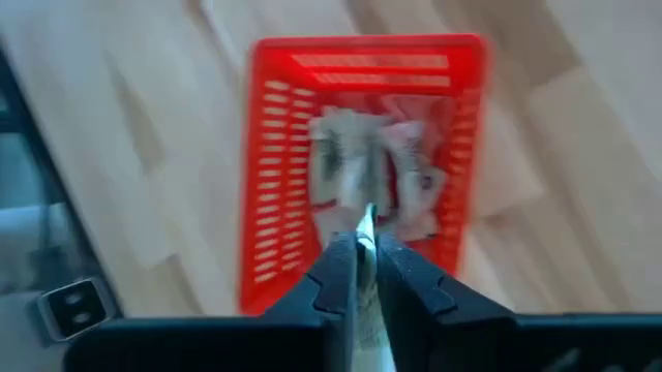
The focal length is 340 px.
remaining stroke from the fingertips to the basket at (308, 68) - 100 mm
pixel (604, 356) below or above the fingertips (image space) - Below
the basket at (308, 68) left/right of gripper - Left
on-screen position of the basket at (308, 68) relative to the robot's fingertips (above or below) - Above
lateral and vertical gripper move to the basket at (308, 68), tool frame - Left: 26 mm; up: 52 mm
